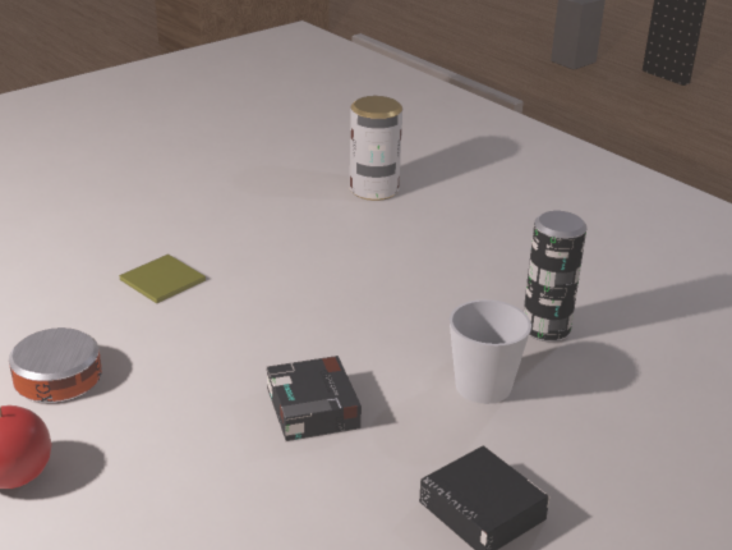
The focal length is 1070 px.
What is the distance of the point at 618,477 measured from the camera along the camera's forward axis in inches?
37.56

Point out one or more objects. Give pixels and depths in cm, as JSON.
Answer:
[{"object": "can", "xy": [55, 365], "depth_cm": 102.0}, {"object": "cup", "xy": [486, 362], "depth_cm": 100.4}, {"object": "box", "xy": [483, 500], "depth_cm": 88.4}]

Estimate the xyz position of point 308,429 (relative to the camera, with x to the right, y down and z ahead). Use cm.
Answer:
(-5.3, 14.2, 98.5)

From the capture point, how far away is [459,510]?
0.875 m

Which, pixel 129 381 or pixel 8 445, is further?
pixel 129 381

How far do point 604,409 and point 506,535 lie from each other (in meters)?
0.217

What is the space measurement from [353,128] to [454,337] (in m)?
0.434

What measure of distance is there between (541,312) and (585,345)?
0.064 meters

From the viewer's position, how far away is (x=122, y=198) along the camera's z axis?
138.4 cm

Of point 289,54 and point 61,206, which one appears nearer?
point 61,206

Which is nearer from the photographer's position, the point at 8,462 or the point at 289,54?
the point at 8,462

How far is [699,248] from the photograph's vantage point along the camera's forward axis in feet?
4.300

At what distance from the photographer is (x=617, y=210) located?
139.1 centimetres

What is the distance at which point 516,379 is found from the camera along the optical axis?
3.528 feet

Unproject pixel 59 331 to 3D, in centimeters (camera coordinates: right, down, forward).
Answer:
(-30.5, 5.7, 106.7)

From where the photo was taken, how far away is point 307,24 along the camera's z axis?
198.3 cm

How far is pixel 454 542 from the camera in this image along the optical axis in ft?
2.893

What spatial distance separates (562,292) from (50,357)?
51.4 cm
